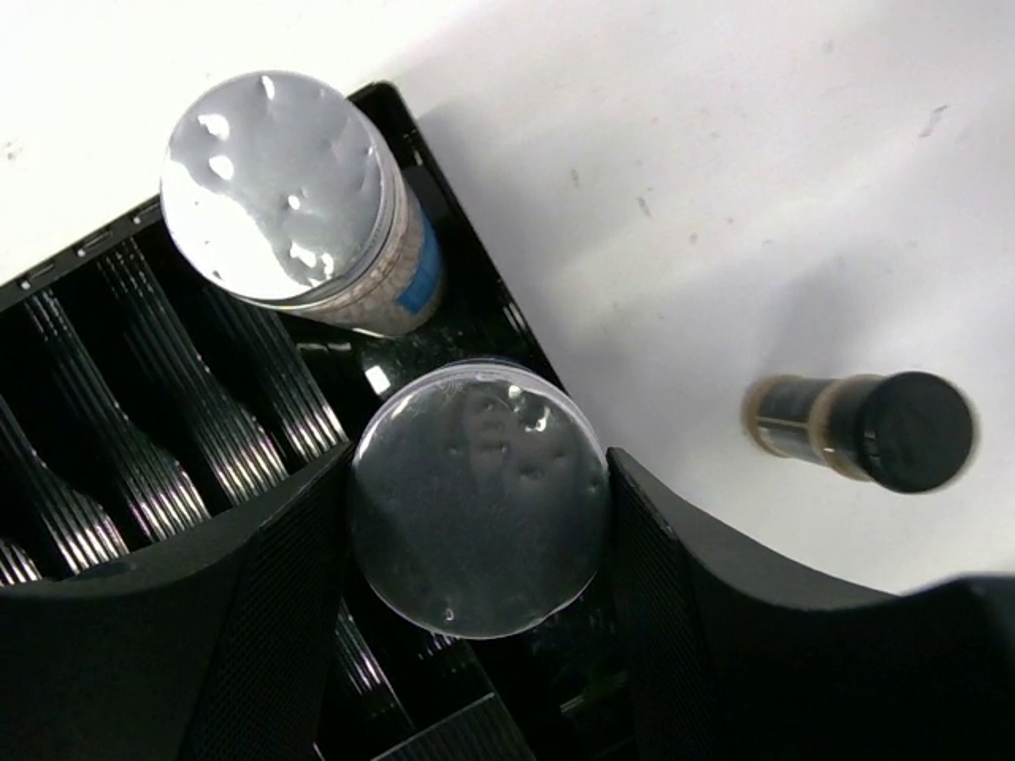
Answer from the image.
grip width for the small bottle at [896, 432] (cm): 3.5
